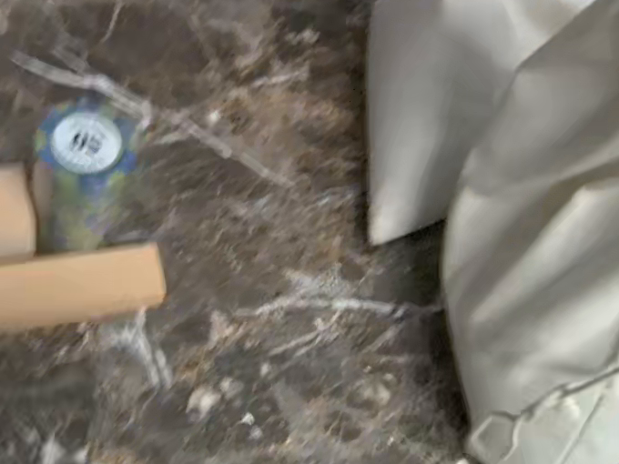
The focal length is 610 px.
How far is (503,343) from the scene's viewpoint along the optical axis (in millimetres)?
270

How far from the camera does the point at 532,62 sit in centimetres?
24.4

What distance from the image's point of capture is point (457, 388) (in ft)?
1.09

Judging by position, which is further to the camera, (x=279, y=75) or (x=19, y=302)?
(x=279, y=75)

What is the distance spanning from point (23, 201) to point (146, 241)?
6.4 centimetres

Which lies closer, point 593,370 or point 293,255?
point 593,370

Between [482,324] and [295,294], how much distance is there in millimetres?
98

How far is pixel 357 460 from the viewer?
11.52 inches

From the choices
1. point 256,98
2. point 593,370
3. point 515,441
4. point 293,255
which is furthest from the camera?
point 256,98

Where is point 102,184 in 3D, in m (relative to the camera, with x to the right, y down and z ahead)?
(-0.082, -0.018, 0.241)

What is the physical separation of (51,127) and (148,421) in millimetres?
123

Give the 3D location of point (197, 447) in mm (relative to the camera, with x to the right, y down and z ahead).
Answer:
(-49, 89, 268)

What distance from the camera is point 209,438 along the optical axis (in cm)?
27.3

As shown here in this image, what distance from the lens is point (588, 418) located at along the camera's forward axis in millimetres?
254

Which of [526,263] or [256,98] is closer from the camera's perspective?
[526,263]

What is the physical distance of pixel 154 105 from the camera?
0.35 meters

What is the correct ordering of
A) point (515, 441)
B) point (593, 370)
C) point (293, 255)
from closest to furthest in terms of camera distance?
1. point (593, 370)
2. point (515, 441)
3. point (293, 255)

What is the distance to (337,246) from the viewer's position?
0.35 metres

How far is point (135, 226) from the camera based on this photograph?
1.016ft

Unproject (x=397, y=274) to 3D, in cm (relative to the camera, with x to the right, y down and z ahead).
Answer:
(5.1, 2.3, 35.7)

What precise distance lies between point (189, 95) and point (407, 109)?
0.421ft

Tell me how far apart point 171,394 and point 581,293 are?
17.9 centimetres

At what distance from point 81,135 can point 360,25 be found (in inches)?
10.74
